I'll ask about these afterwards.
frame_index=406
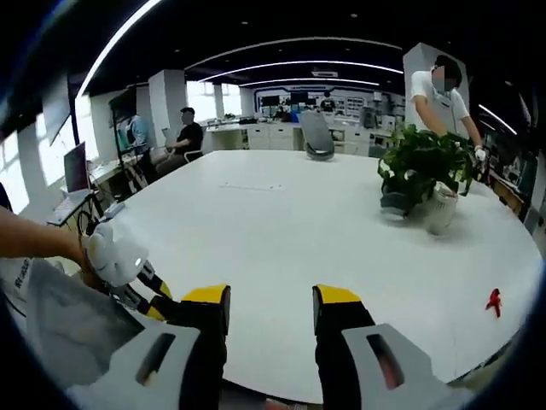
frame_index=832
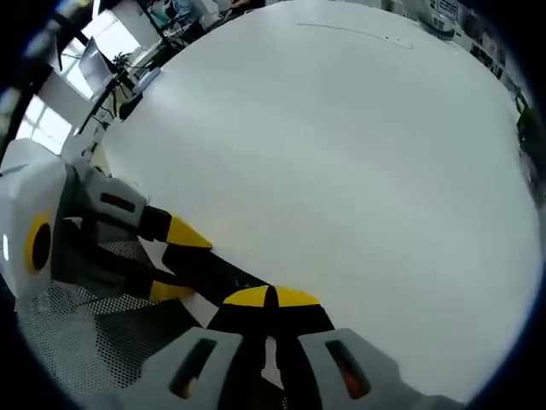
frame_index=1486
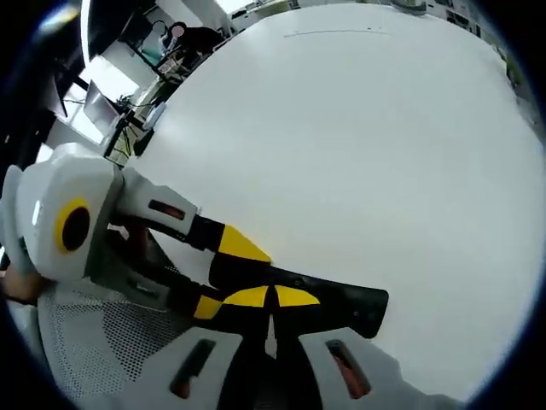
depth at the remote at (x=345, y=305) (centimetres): 10.3
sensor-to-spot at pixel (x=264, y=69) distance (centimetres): 28.2
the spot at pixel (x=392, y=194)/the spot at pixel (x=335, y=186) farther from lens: spot at pixel (x=335, y=186)
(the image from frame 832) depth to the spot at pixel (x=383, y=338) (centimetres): 9.4
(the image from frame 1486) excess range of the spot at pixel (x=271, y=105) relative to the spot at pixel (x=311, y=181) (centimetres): 6.4
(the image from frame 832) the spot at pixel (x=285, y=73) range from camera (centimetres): 21.0
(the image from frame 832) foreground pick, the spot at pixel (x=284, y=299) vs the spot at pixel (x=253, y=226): spot at pixel (x=284, y=299)
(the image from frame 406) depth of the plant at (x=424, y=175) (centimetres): 38.3
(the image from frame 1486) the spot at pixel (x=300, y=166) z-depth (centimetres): 16.9
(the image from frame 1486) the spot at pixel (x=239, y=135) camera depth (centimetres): 22.8
